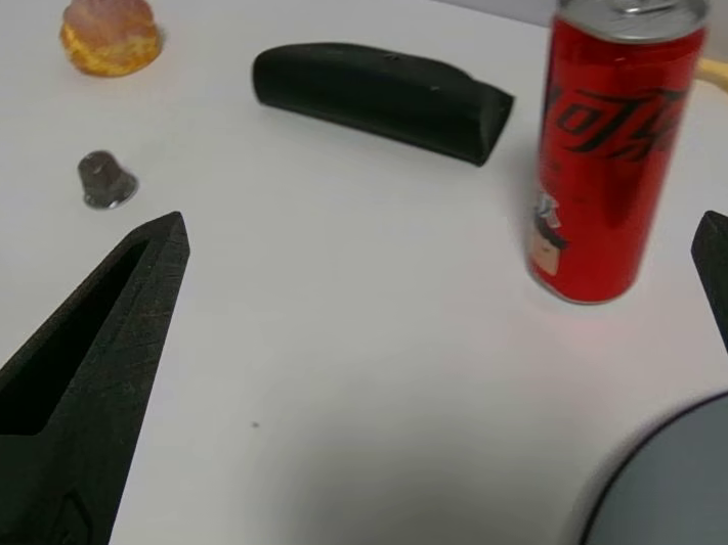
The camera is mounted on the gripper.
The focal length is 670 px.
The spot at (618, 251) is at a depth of 310 millimetres.
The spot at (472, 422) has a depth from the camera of 307 millimetres.
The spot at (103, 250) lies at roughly 402 millimetres from the camera.
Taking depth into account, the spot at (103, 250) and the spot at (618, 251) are 290 millimetres apart.
